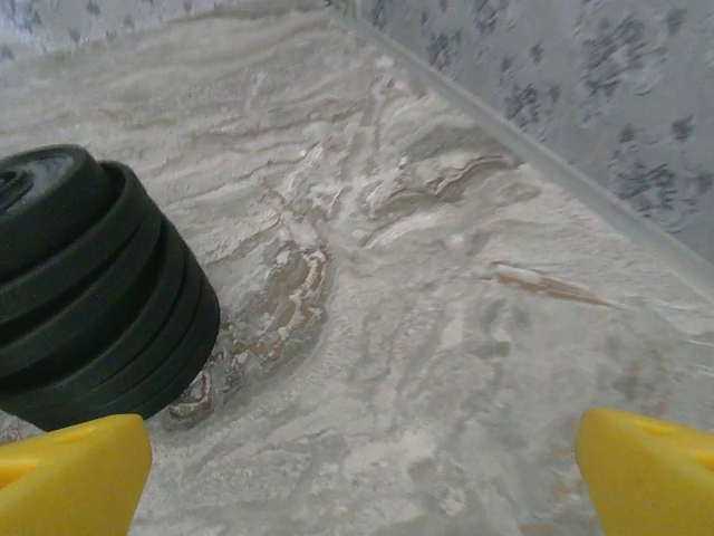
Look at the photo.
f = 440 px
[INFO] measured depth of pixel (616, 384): 16 centimeters
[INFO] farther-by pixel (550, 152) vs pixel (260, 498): 18 centimeters
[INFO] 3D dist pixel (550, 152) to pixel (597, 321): 19 centimeters
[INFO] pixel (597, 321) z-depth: 18 centimeters
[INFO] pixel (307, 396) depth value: 17 centimeters
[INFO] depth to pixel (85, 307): 13 centimeters
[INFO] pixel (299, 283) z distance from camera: 21 centimeters
